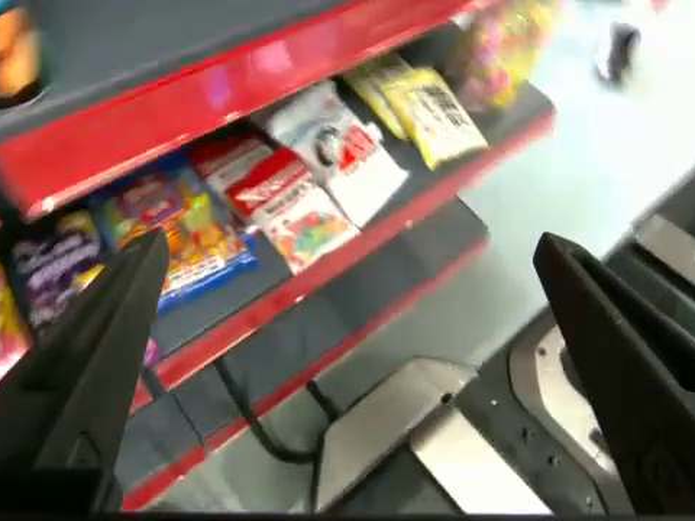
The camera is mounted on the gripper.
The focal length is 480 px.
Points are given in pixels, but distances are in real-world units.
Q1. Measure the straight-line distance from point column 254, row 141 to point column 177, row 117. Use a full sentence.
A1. The direct distance between point column 254, row 141 and point column 177, row 117 works out to 0.492 meters.

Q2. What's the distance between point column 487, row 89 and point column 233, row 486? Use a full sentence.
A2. Point column 487, row 89 and point column 233, row 486 are 0.938 meters apart.

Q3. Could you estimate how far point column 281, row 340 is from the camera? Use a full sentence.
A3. Along the camera's viewing axis, point column 281, row 340 is 1.075 meters out.

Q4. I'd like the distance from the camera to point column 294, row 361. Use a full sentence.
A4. Measured from the camera, point column 294, row 361 is 1.067 meters away.

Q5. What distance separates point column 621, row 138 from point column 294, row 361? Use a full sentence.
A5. A straight line from point column 621, row 138 to point column 294, row 361 would be 1.365 meters long.

